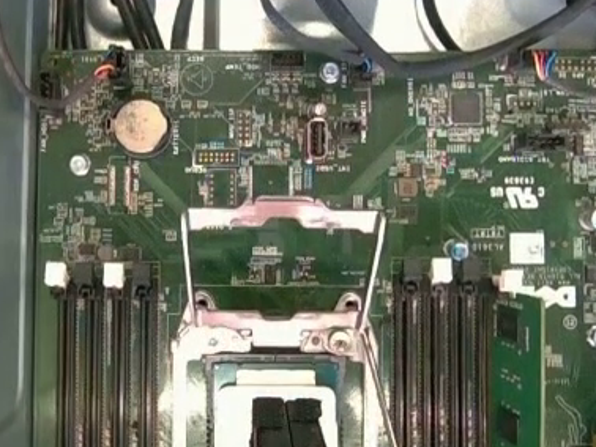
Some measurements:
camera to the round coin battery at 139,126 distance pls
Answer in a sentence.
Relative to the camera, the round coin battery at 139,126 sits at a depth of 22.5 cm.
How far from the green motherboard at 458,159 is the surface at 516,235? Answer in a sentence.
The distance from the surface at 516,235 to the green motherboard at 458,159 is 3.6 cm.
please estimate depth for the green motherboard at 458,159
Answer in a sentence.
The depth at the green motherboard at 458,159 is 24.0 cm.
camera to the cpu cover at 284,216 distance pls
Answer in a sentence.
The distance between the lens and the cpu cover at 284,216 is 23.0 cm.
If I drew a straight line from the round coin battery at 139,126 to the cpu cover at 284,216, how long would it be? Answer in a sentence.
The vector from the round coin battery at 139,126 to the cpu cover at 284,216 has a length of 6.3 cm.
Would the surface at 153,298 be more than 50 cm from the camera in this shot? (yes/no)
no
